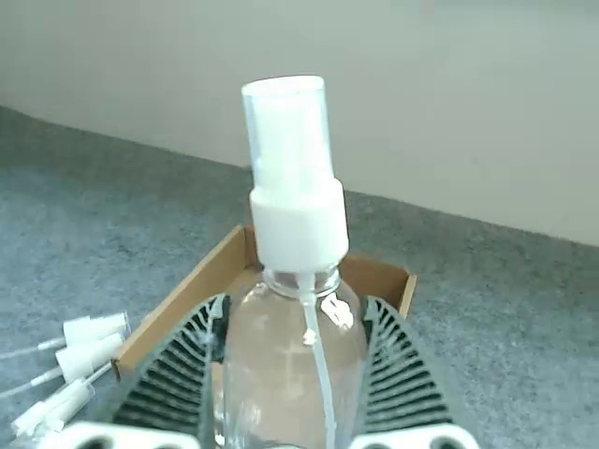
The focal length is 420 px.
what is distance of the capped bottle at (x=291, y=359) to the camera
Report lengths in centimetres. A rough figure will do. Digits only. 11
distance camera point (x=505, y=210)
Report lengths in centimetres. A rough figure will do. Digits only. 45
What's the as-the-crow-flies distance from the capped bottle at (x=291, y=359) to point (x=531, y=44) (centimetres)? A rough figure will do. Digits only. 37
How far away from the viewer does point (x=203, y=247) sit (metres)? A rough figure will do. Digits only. 0.40
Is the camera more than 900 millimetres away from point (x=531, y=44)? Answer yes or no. No
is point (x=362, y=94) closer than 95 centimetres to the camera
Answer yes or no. Yes
